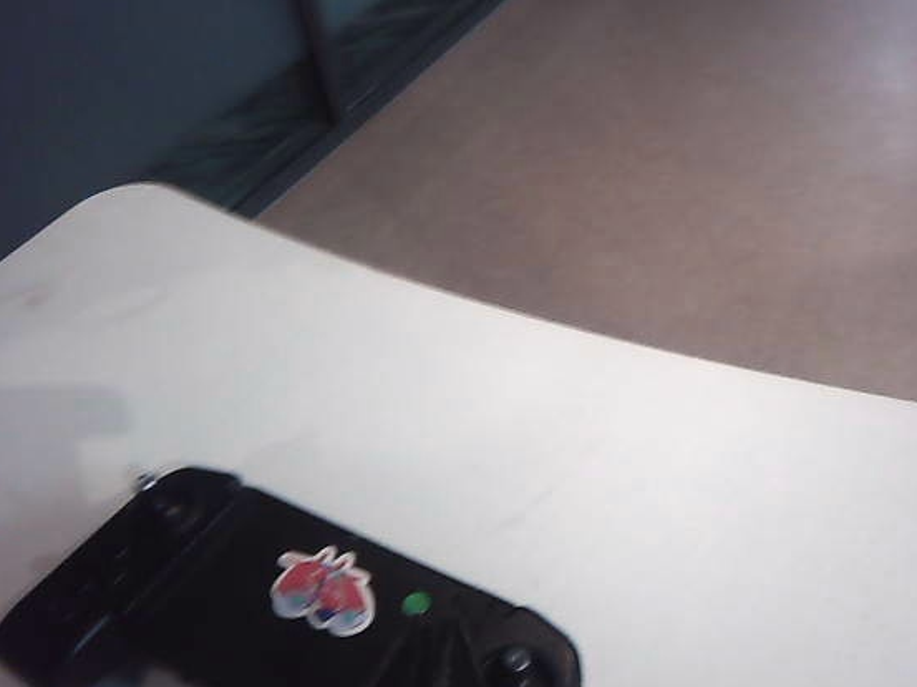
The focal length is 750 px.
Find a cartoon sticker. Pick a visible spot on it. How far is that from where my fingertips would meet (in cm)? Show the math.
Where the fingertips would meet: at (438, 649), depth ≈ 9.6 cm
Cartoon sticker: at (324, 589), depth ≈ 30.9 cm
Forward = object depth − fingertip depth = 30.9 − 9.6 = 21.3 cm
Right of the fingertips ≈ -6.7 cm
Down from the fingertips ≈ 5.8 cm
Total distance = √(forward² + right² + down²) = √(21.3² + (-6.7)² + 5.8²) = 23.1 cm
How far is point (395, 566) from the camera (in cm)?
31.7
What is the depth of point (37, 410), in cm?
42.2
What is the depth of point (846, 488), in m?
0.344
